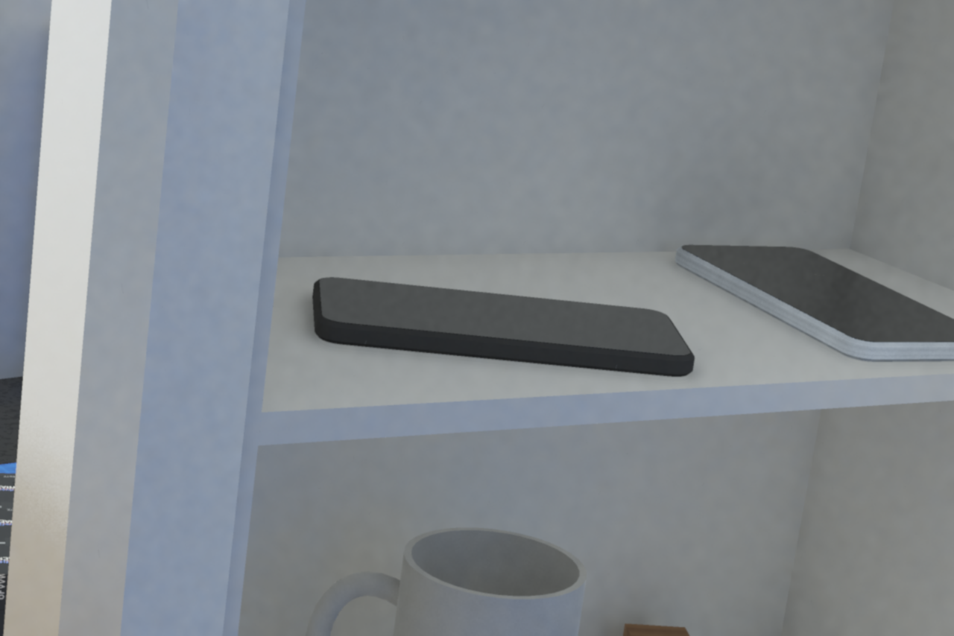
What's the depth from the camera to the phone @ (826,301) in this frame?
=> 907 mm
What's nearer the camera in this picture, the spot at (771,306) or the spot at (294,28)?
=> The spot at (294,28)
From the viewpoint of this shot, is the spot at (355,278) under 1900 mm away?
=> Yes
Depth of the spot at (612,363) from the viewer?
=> 791 mm
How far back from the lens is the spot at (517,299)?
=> 844 mm
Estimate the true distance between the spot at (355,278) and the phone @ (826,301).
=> 199 mm
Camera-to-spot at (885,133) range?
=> 1033 mm
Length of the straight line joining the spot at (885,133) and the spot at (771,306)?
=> 171 mm
